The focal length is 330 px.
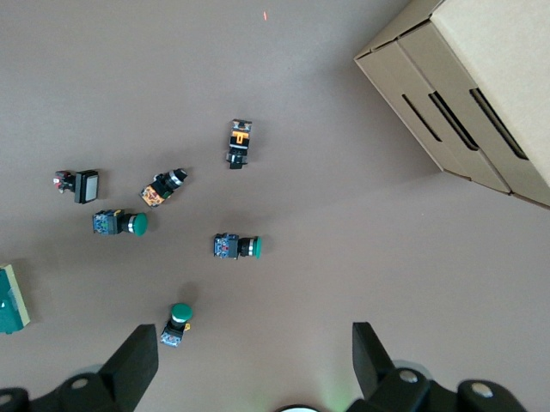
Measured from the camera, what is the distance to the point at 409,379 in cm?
10.1

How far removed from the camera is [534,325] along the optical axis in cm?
66.2

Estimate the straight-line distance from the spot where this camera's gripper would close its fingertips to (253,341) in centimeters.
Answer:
52.6

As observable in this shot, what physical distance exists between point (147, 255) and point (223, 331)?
0.206 meters

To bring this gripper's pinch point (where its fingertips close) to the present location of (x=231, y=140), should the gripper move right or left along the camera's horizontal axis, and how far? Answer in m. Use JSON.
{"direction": "left", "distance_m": 0.058}

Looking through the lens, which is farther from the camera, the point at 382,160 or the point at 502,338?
the point at 502,338

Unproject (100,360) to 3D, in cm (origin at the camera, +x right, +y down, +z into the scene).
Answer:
(-34.7, 30.3, 64.9)

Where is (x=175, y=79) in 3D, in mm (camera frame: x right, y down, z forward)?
(-155, -196, 505)

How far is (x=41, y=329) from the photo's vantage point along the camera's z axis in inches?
24.52

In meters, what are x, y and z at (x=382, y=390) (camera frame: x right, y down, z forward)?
(0.032, 0.055, 0.099)

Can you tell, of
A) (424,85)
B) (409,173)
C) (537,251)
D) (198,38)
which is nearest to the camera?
(424,85)

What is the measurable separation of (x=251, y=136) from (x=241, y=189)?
88mm

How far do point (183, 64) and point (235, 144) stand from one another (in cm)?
14.5

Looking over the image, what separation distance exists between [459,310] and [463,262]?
0.342ft

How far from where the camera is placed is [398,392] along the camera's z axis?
96mm

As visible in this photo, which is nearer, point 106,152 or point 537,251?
point 106,152

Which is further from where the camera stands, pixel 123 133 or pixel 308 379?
pixel 308 379

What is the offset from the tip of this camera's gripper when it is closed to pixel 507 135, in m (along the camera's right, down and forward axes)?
(0.224, -0.127, 0.141)

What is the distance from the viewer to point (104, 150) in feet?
1.745

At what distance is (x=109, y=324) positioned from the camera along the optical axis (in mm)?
625

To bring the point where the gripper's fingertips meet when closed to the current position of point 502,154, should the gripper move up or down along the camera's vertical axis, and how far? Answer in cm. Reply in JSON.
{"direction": "up", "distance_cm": 11.5}

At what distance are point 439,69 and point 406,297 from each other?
0.449 meters

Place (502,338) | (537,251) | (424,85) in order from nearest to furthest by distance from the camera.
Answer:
1. (424,85)
2. (537,251)
3. (502,338)

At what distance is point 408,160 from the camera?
0.555 meters

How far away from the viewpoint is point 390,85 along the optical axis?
45.8 centimetres

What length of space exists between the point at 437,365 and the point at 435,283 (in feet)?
0.634

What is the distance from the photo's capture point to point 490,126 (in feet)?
1.049
